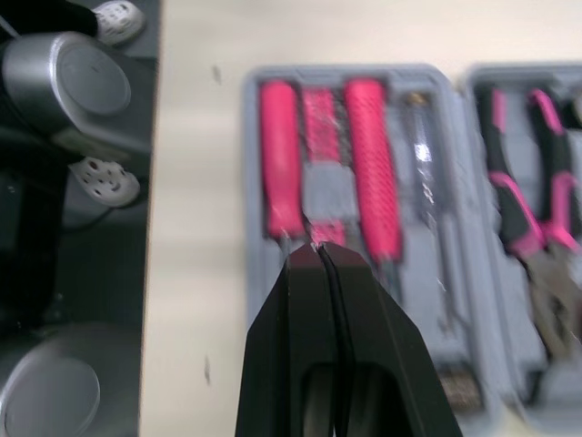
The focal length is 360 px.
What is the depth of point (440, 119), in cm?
19.9
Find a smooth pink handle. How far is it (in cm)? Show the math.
Position in the image: (279, 125)
Endpoints: (276, 81), (285, 235)
Size in the image = √((285 − 276)² + (235 − 81)²) = 154 px
Real size ≈ 8.8 cm
Distance from the camera = focal length × real size ÷ size in the image = 360 × 8.8 ÷ 154 = 20.6 cm
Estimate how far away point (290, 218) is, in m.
0.185
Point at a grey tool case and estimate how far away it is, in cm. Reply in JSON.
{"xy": [477, 330], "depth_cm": 17.8}
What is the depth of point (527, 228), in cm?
19.2
